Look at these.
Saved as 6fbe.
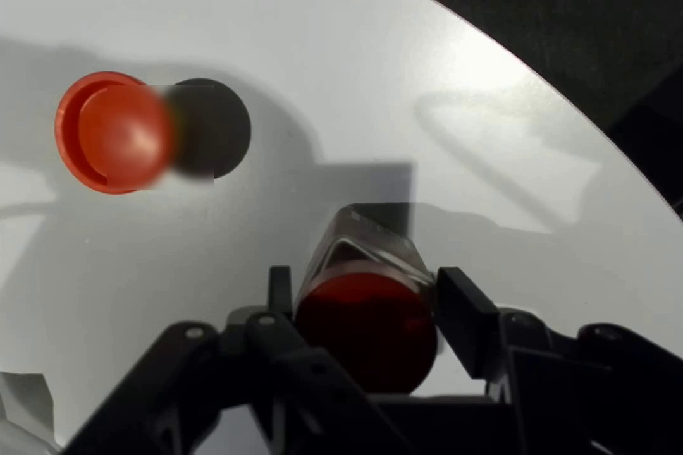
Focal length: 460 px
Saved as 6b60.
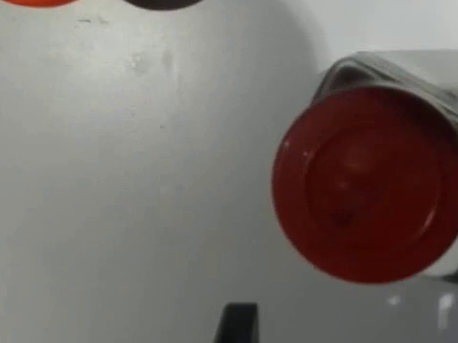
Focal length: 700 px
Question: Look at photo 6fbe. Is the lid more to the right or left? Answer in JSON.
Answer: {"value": "left"}

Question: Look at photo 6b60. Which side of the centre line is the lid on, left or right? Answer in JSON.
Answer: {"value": "right"}

